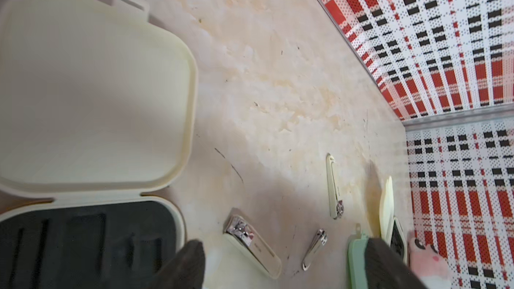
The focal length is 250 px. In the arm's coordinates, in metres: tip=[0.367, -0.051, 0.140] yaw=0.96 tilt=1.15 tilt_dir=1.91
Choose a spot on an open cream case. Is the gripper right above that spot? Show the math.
Open cream case: at (81, 93)
Where the gripper would land: (147, 237)
Error right in the picture ≈ -0.055 m
Error up in the picture ≈ 0.073 m
Picture right, in the arm's axes = (cos(yaw), sin(yaw)) = (cos(0.96), sin(0.96)) = (0.574, 0.819)
Picture up, in the arm's axes = (-sin(yaw), cos(yaw)) = (-0.819, 0.574)
Move = error right × picture right + error up × picture up = -0.055 × (0.574, 0.819) + 0.073 × (-0.819, 0.574) = (-0.091, -0.003) m
Target = tip + move = (0.367, -0.051) + (-0.091, -0.003) = (0.276, -0.054) m
Distance to move = √((-0.091)² + (-0.003)²) = 0.091 m
Lined up (within 0.02 m)? 0.091 ≥ 0.02, so no
